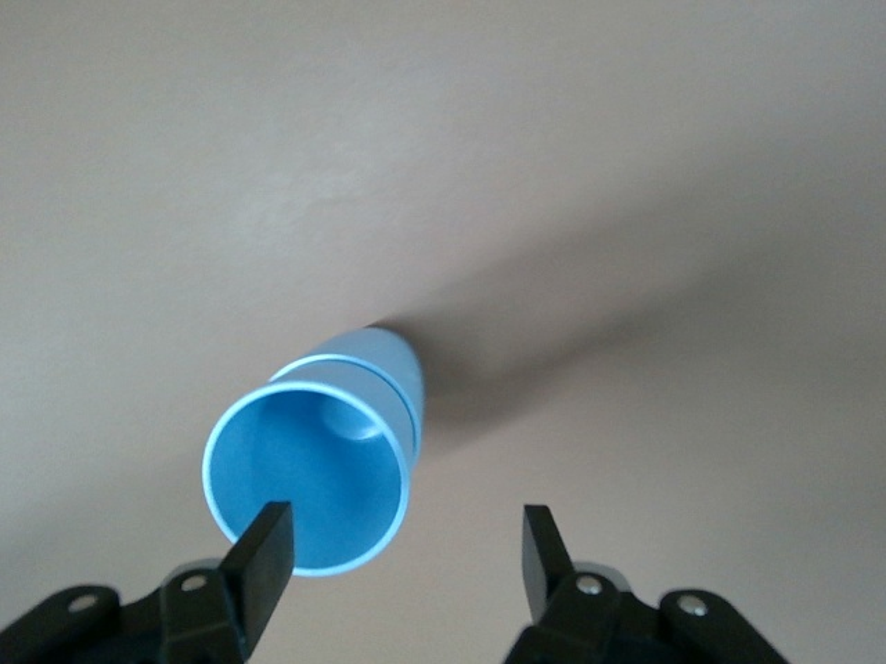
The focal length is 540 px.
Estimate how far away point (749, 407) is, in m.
0.344
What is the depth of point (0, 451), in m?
0.383
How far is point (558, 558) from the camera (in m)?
0.123
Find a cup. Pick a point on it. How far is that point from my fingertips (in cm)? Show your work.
Where the fingertips would meet: pixel (411, 529), depth ≈ 16.4 cm
Cup: pixel (324, 439), depth ≈ 30.7 cm
Ahead = object depth - fingertip depth = 30.7 - 16.4 = 14.3 cm
Right of the fingertips ≈ -5.9 cm
Down from the fingertips ≈ 0.1 cm
Straight-line distance = √(ahead² + right² + down²) = √(14.3² + (-5.9)² + 0.1²) = 15.5 cm
